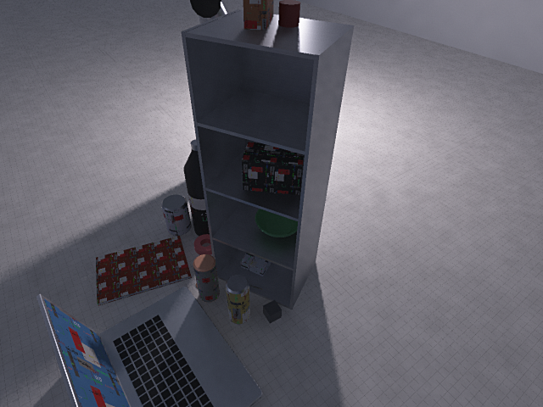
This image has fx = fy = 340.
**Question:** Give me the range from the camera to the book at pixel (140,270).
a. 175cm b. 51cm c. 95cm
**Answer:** c

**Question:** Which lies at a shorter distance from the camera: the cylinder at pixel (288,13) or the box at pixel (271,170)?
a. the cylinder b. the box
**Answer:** a

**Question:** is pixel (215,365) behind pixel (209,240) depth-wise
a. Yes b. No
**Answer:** b

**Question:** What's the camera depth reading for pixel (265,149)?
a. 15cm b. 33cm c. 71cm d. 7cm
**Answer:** c

